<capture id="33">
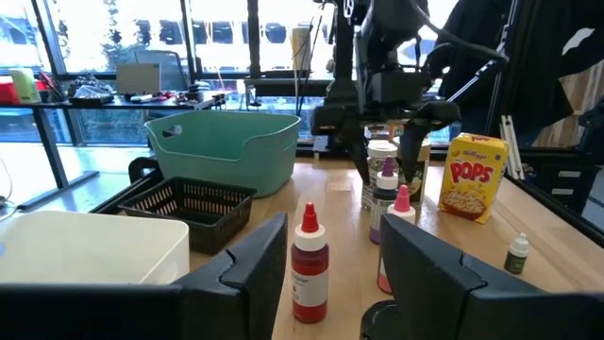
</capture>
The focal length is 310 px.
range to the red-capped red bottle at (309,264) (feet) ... 0.9
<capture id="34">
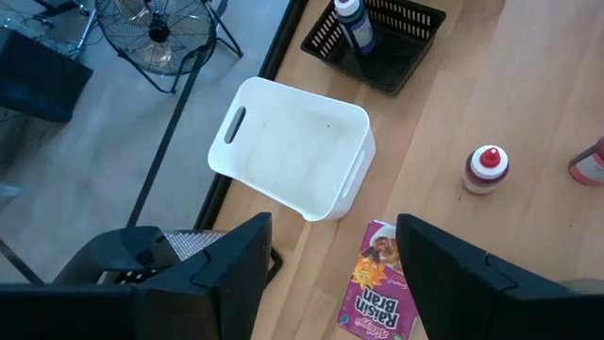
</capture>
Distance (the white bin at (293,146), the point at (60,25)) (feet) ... 10.9
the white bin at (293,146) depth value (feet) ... 1.5
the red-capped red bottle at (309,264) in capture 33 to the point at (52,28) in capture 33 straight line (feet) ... 15.0
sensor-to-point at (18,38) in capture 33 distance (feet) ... 10.9
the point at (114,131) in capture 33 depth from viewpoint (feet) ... 12.1
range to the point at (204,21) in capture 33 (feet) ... 10.9
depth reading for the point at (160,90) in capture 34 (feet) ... 6.1
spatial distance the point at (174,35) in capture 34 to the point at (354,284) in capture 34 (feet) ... 5.5
